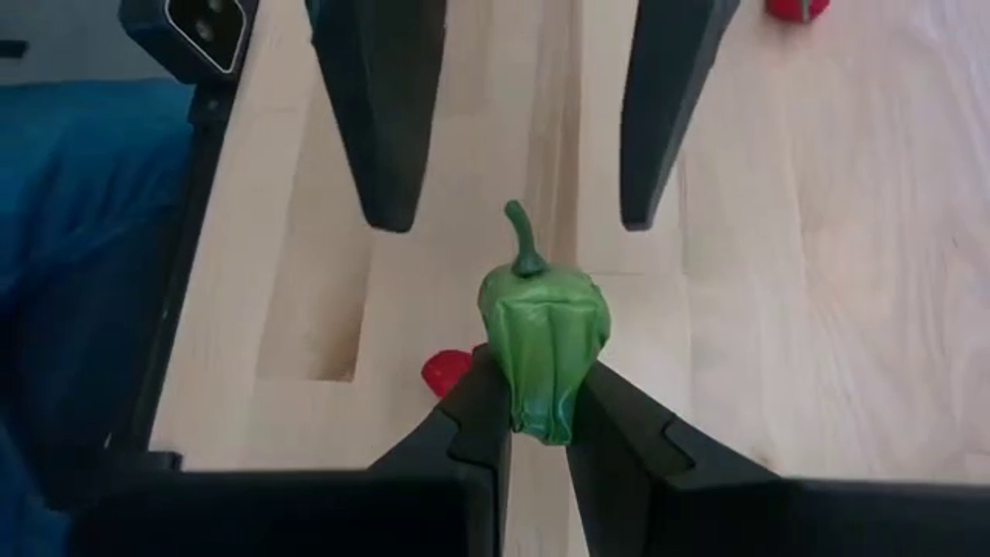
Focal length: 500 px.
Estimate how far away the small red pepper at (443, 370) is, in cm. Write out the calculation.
Real size ~ 1.9 cm
Edges: (428, 386), (463, 351)
Size in the image = sqrt((463 - 428)**2 + (386 - 351)**2) = 49 px
Depth = focal length * real size / size in the image = 500 * 1.9 / 49 = 19.4 cm
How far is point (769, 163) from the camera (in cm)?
22.0
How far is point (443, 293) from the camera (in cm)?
22.1
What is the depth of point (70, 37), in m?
1.460
